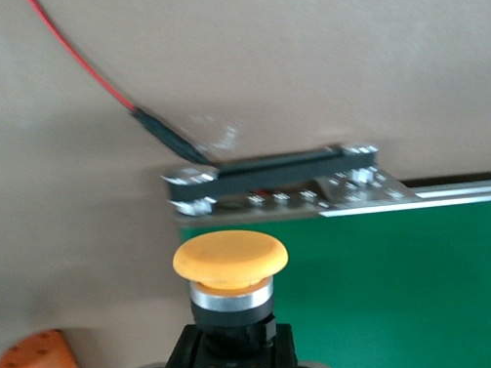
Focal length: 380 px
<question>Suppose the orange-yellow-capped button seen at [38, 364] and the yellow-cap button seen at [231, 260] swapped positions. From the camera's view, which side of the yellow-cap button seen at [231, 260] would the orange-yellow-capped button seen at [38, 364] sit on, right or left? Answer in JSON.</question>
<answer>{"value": "right"}</answer>
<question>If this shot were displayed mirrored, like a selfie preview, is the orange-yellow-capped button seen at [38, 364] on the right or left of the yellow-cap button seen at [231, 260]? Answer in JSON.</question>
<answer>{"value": "right"}</answer>
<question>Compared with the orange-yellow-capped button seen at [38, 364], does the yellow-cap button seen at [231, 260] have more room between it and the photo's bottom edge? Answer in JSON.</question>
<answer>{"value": "yes"}</answer>
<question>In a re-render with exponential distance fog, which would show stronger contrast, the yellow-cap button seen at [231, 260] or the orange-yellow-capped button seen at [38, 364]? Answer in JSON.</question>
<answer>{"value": "the yellow-cap button"}</answer>
